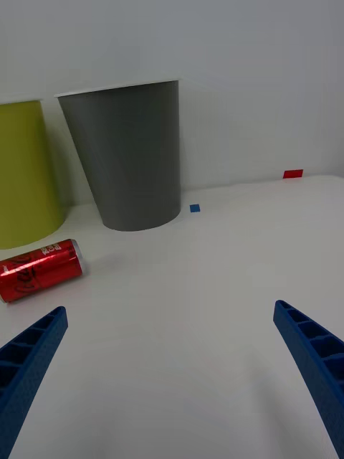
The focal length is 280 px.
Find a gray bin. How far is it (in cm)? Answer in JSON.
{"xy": [129, 158], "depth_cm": 42.8}
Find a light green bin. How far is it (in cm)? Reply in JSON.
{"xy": [25, 175], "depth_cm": 45.5}
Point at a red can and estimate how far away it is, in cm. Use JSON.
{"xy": [39, 270], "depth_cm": 34.7}
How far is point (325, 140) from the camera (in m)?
0.62
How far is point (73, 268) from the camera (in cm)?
36.6
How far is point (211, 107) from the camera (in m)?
0.57
